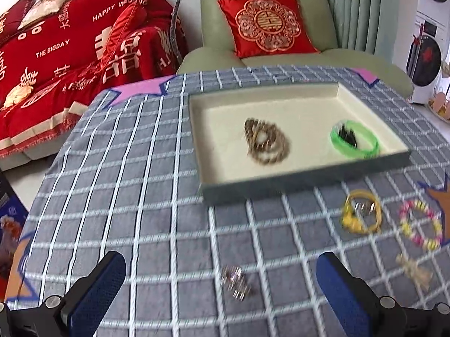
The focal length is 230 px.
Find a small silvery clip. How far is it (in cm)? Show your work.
Pixel: (237, 282)
Opposite edges: (226, 288), (246, 277)
Apparent span = √((246 - 226)² + (288 - 277)²) = 23 px
Actual span ≈ 1.9 cm
Depth = focal length · actual span / apparent span = 230 · 1.9 / 23 = 19.0 cm
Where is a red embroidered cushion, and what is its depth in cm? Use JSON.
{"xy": [268, 26], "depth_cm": 85.2}
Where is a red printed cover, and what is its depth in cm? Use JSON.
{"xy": [68, 52], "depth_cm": 108.2}
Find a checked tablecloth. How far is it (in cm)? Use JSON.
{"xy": [151, 193], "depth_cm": 25.8}
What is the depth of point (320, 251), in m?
0.193
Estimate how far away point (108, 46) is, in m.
0.846
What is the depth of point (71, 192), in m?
0.270
